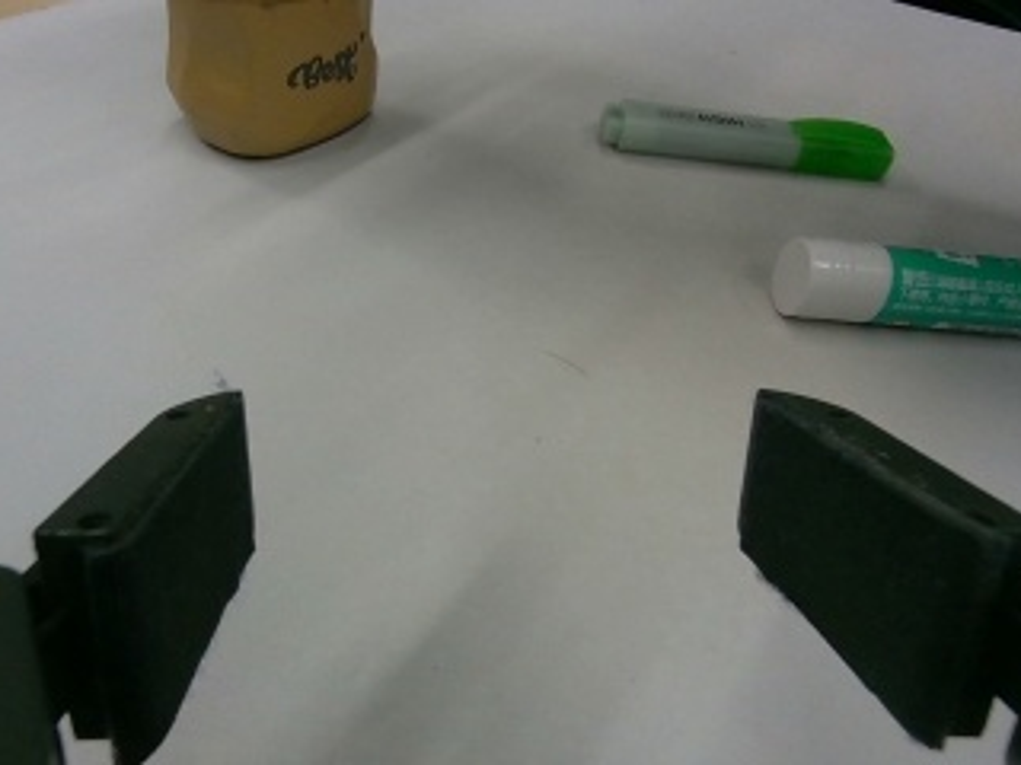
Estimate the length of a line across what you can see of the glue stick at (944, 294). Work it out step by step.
Actual size ≈ 2.4 cm
Opposite edges: (941, 329), (948, 253)
Size in pixels = √((948 − 941)² + (329 − 253)²) = 76 px
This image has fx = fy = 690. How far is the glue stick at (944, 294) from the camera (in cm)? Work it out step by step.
Depth = focal length × actual size / size in pixels = 690 × 2.4 / 76 = 21.8 cm
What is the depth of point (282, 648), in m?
0.147
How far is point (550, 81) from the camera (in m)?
0.340
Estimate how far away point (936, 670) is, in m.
0.070
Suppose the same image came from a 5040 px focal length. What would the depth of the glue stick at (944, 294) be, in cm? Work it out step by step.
Depth = focal length × actual size / size in pixels = 5040 × 2.4 / 76 = 159.2 cm
